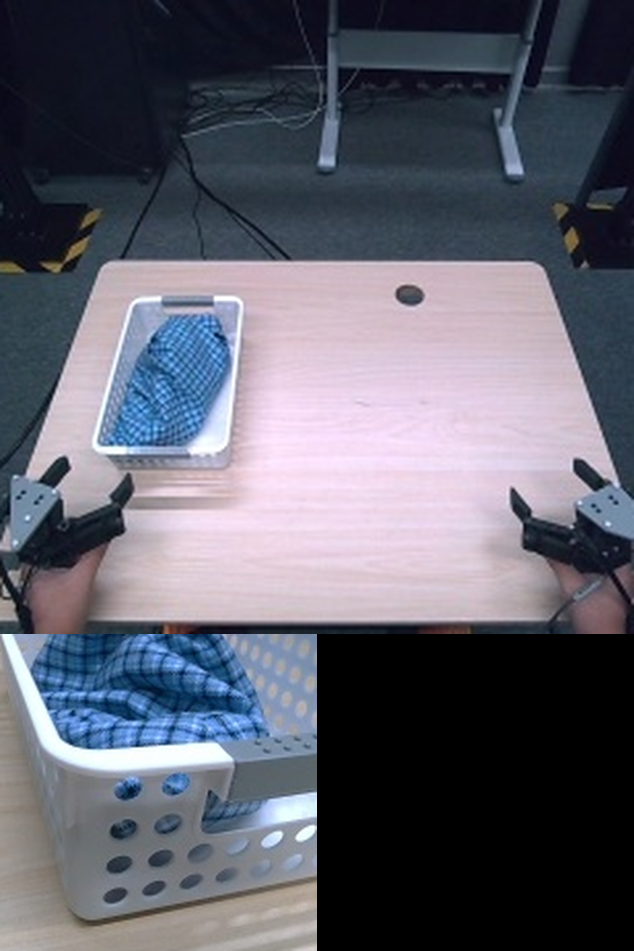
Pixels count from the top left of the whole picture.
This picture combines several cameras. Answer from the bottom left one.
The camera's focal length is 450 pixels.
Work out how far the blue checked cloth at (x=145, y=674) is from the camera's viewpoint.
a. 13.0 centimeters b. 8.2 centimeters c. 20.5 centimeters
c

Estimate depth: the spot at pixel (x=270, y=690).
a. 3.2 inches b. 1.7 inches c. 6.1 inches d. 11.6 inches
d

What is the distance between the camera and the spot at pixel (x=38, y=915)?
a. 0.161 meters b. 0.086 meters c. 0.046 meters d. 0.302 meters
a

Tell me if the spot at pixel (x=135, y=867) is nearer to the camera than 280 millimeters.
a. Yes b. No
a

